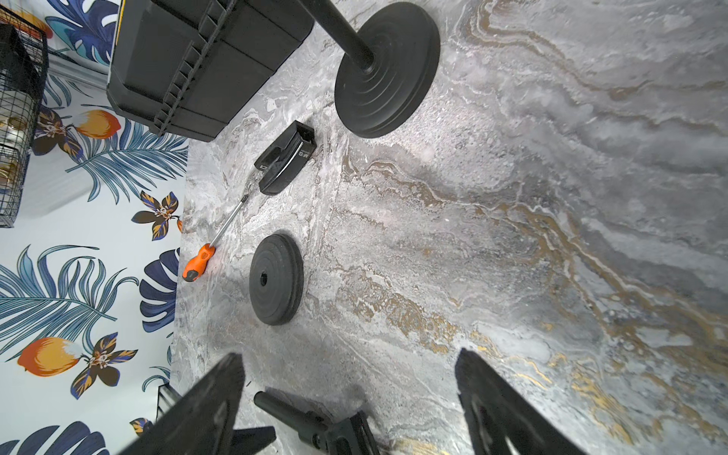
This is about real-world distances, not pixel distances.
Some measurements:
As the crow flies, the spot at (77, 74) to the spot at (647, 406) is 1.066 meters.
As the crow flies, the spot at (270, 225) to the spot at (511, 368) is 0.323 meters.
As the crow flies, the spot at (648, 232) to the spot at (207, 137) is 0.678 meters.
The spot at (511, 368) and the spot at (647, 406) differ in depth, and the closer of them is the spot at (647, 406).
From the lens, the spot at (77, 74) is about 0.638 meters away.
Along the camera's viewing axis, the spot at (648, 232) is 0.124 meters out.
